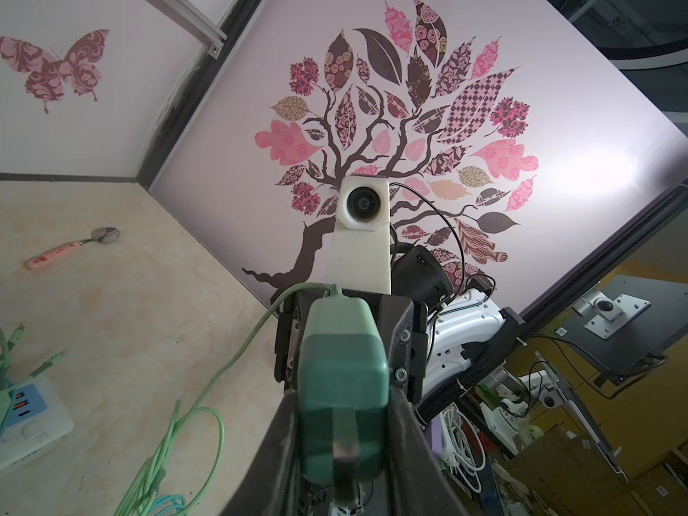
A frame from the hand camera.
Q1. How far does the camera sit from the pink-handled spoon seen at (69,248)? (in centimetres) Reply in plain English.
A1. It's 49.1 cm away.

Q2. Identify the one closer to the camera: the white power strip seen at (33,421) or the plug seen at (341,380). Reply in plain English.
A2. The plug is nearer the lens.

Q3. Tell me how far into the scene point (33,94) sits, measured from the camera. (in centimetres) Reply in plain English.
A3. Approximately 50.5 cm.

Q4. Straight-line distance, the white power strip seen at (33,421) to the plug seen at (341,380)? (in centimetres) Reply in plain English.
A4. Straight line: 41.6 cm.

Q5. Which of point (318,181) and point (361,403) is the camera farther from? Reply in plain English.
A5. Point (318,181) sits farther back.

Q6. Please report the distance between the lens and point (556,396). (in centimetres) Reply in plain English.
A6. Depth: 84.8 cm.

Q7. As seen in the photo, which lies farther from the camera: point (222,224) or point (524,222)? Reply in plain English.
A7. It would be point (222,224).

